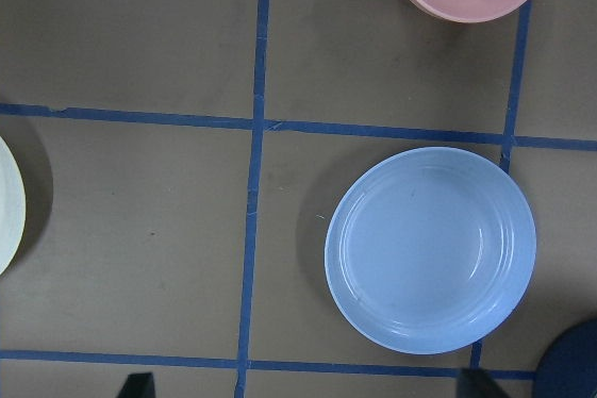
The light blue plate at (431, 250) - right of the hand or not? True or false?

True

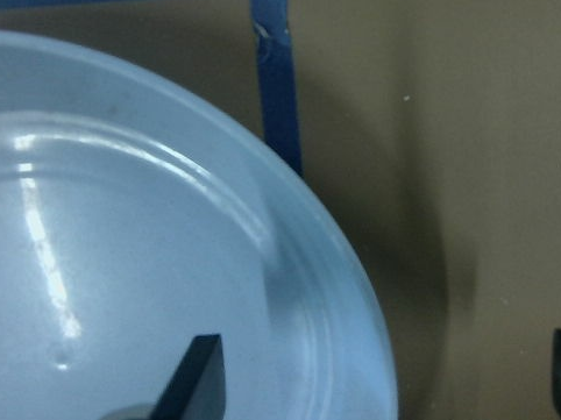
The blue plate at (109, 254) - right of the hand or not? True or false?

False

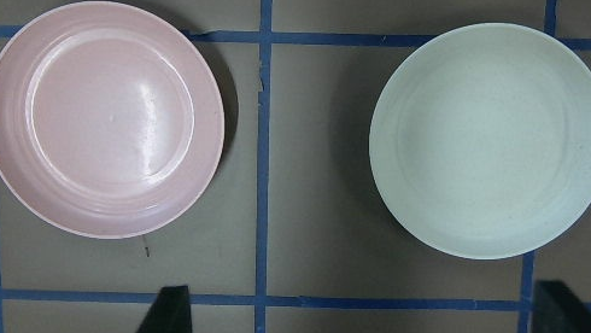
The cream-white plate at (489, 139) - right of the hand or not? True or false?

True

